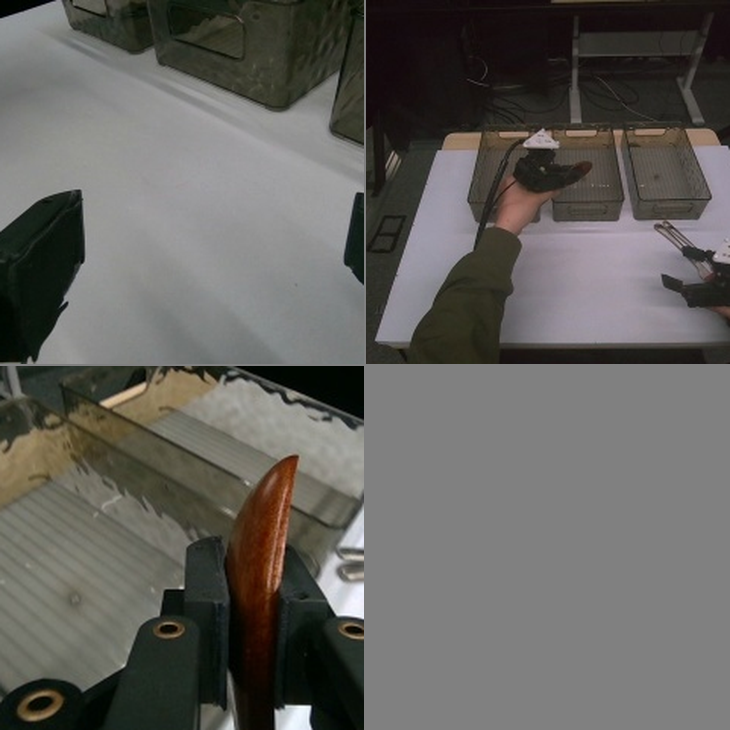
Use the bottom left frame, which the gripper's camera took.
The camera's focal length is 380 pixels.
Does the ribbed bin floor at [7, 579] sit beyond the 50cm mark from the camera?
(A) No (B) Yes
(A)
The reddish-brown wooden utensil at [263, 537] is less than 3.6cm from camera, true?
(A) Yes (B) No
(B)
Tell me the distance from the viewpoint to pixel [183, 660].
(A) 12cm (B) 6cm (C) 3cm (D) 2cm
(B)
I want to know how far pixel [326, 662] is from the camera.
(A) 3cm (B) 7cm (C) 2cm
(B)
How far off is pixel [320, 428] from whoever took this picture?
(A) 35cm (B) 18cm
(A)
Of pixel [138, 432] and pixel [238, 653], which one is farther from the camera?
(A) pixel [238, 653] (B) pixel [138, 432]
(B)
What's the camera depth reading for pixel [308, 727]?
(A) 23cm (B) 36cm
(A)
